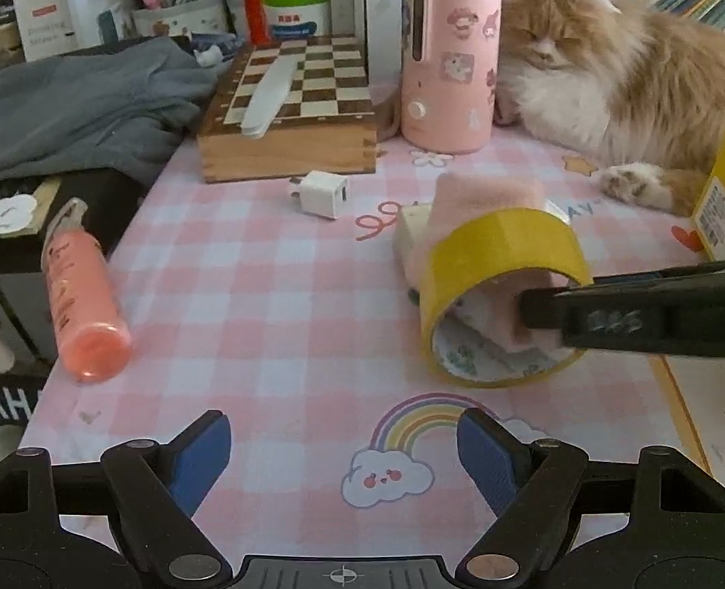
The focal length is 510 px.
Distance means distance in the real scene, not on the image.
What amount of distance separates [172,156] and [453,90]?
0.260 metres

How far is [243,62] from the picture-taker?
1.648ft

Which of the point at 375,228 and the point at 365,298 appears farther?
the point at 375,228

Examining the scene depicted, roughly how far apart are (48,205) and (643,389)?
1.487ft

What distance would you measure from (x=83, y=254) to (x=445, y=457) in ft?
0.787

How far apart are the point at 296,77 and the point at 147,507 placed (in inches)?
17.96

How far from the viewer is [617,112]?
16.13 inches

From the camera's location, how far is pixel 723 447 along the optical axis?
8.52 inches

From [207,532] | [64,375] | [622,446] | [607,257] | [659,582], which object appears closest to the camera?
[659,582]

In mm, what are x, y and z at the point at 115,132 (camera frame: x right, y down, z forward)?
(-219, -145, 400)

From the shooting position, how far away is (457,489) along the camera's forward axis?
0.214 metres

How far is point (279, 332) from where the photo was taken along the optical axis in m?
0.283

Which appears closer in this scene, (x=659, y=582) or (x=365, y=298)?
(x=659, y=582)

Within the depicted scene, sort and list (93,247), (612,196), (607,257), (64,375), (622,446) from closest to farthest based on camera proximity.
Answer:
(622,446) → (64,375) → (93,247) → (607,257) → (612,196)

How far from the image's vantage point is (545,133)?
44.7 cm

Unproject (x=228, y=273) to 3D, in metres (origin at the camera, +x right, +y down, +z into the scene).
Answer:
(-0.086, -0.013, 0.319)

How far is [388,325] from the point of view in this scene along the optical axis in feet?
0.938

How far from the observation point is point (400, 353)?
10.69 inches

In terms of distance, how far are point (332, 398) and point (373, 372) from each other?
0.087ft

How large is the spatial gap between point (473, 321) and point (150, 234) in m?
0.246

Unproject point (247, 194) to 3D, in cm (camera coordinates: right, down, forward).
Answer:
(-9.0, -7.8, 38.7)

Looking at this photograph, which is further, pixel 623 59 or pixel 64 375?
pixel 623 59

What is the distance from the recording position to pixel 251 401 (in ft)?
0.819
